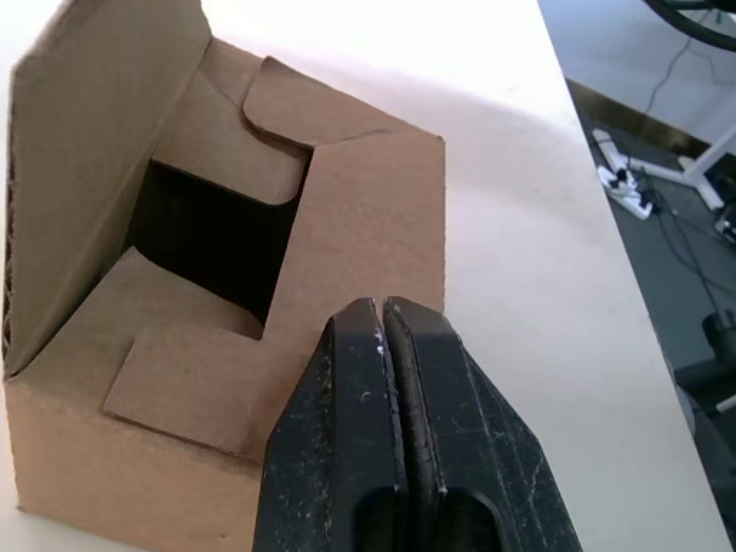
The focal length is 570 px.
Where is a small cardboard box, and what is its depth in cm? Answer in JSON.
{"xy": [127, 238], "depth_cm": 11.6}
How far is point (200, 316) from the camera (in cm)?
9.6
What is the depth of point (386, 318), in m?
0.086
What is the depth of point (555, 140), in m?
0.322
